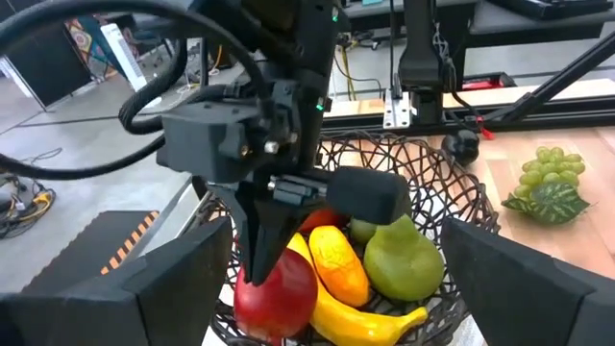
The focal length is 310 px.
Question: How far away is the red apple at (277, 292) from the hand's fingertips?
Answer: 161 mm

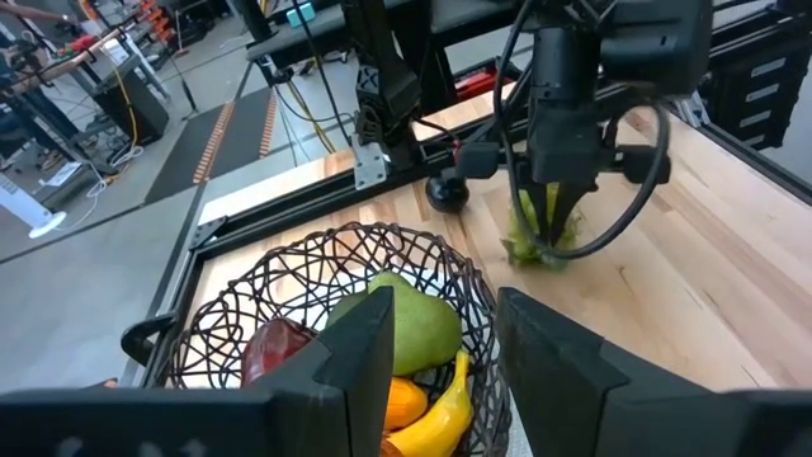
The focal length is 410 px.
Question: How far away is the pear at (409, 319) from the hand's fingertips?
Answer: 224 mm

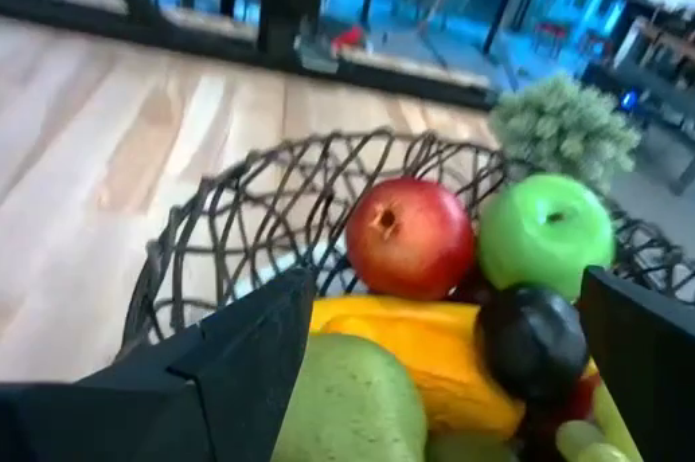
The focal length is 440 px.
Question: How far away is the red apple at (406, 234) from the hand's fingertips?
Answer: 134 mm

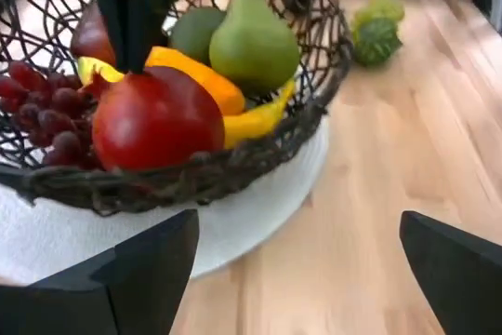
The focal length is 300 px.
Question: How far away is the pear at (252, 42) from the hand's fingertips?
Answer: 188 mm

